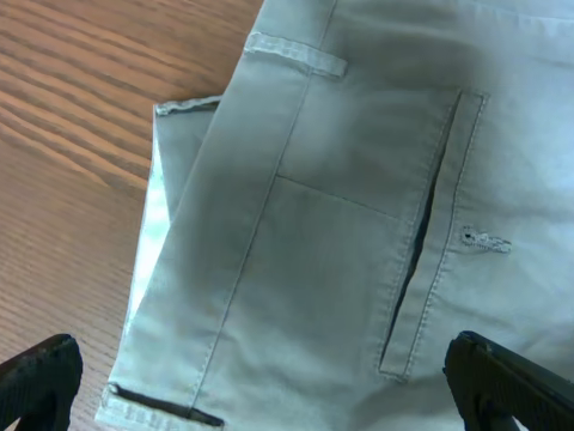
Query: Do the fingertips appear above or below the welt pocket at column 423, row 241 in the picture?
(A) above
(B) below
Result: (B) below
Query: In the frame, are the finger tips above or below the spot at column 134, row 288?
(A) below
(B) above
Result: (A) below
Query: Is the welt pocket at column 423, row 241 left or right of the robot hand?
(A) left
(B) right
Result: (B) right
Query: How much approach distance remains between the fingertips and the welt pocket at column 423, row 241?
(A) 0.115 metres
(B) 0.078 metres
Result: (B) 0.078 metres
